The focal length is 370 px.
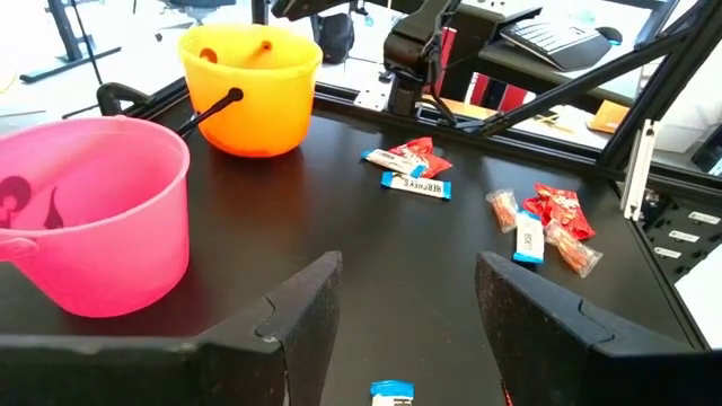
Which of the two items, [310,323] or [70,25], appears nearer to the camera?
[310,323]

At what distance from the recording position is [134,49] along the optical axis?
2.778m

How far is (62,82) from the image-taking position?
223.0 cm

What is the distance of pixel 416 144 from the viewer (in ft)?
1.843

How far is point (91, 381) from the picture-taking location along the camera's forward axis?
0.037 meters

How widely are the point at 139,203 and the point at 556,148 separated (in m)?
0.629

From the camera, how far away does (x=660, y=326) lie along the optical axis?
380mm

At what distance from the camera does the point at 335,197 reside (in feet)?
1.517

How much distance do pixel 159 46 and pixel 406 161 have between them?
3.149 m

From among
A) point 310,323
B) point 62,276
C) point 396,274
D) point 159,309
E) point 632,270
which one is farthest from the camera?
point 632,270

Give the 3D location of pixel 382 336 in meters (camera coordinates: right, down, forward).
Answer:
(0.017, 0.116, 0.325)

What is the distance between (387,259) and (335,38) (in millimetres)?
2994

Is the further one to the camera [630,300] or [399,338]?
[630,300]

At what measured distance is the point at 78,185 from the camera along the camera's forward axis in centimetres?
33.1

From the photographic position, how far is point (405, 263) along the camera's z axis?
39.5 centimetres

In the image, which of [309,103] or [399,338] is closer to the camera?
[399,338]

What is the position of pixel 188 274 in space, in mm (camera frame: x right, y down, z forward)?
(-166, 65, 345)

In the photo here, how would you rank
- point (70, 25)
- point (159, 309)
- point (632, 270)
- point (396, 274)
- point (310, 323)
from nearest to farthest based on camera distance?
point (310, 323), point (159, 309), point (396, 274), point (632, 270), point (70, 25)

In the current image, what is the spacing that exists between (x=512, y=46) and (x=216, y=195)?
0.779 metres

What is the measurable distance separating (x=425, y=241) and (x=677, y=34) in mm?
425

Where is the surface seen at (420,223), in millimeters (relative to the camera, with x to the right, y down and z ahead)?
(68, 21, 447)

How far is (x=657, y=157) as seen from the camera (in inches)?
103.08

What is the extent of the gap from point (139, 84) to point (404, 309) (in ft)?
8.892
